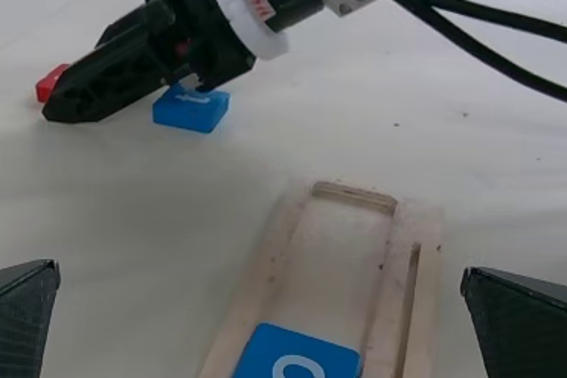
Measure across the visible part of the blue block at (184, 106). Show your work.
Real size ~ 3.2 cm
Edge pixels: (156, 100), (225, 115)
Size in pixels = sqrt((225 - 156)**2 + (115 - 100)**2) = 71 px
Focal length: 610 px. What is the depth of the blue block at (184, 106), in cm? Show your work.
Distance = focal length * real size / size in pixels = 610 * 3.2 / 71 = 27.5 cm
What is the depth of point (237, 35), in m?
0.242
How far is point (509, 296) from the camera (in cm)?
8.8
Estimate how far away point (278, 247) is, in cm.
20.5
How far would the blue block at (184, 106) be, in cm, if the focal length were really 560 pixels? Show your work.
Distance = focal length * real size / size in pixels = 560 * 3.2 / 71 = 25.2 cm
